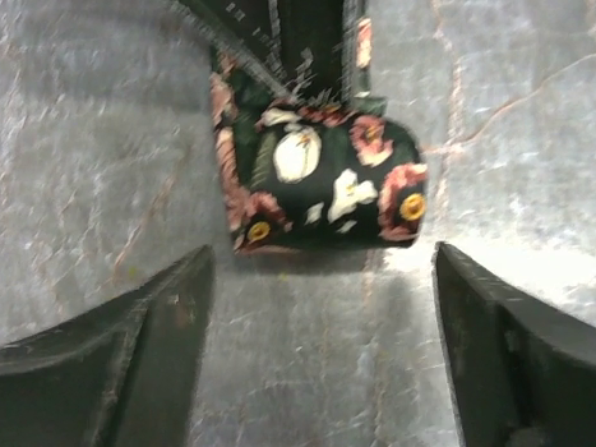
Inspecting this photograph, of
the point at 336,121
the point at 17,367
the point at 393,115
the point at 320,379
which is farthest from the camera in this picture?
the point at 393,115

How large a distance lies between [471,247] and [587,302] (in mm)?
46

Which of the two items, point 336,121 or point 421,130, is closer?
point 336,121

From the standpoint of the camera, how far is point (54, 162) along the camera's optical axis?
0.19m

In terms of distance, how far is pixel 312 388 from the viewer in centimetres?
16.9

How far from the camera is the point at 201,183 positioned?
18.5cm

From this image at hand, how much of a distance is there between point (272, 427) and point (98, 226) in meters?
0.09

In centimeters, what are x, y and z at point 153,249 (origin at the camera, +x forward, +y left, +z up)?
(18.0, 5.0, -0.9)

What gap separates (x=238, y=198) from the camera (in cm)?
14.5

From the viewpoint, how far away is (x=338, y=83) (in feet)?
0.52

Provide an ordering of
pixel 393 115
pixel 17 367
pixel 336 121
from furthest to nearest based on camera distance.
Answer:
pixel 393 115 > pixel 336 121 > pixel 17 367

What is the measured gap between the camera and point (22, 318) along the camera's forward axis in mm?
176

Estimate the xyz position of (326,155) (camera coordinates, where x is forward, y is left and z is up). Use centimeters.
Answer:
(13.9, -0.8, 1.9)

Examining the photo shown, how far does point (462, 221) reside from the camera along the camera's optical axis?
0.18 m

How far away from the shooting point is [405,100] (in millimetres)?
192

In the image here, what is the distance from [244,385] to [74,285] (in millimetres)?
68

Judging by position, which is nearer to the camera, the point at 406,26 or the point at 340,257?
the point at 340,257

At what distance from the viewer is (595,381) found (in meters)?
0.06

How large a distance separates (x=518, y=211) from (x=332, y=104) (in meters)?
0.08

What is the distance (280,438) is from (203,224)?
7.6 centimetres

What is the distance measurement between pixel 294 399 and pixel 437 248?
0.235ft

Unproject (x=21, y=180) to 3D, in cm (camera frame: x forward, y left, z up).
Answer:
(18.6, 10.0, 1.6)

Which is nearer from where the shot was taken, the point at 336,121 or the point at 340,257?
the point at 336,121
